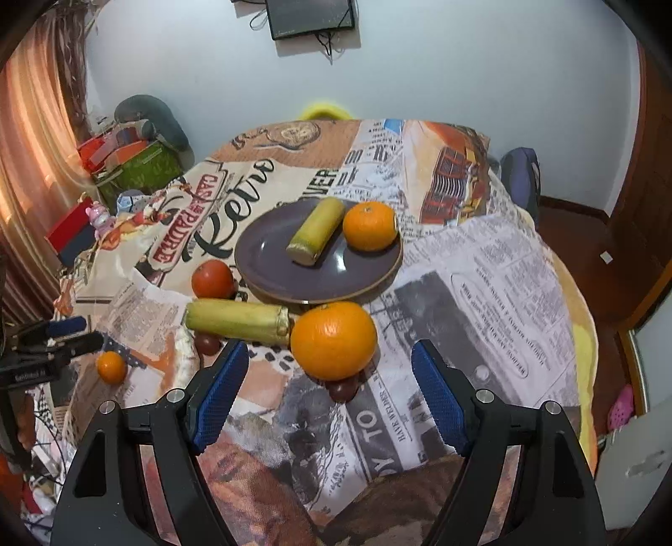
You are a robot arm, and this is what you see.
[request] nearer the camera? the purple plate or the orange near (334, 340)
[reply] orange
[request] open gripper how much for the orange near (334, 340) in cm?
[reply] 6.3
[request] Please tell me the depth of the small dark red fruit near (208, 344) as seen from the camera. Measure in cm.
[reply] 22.1
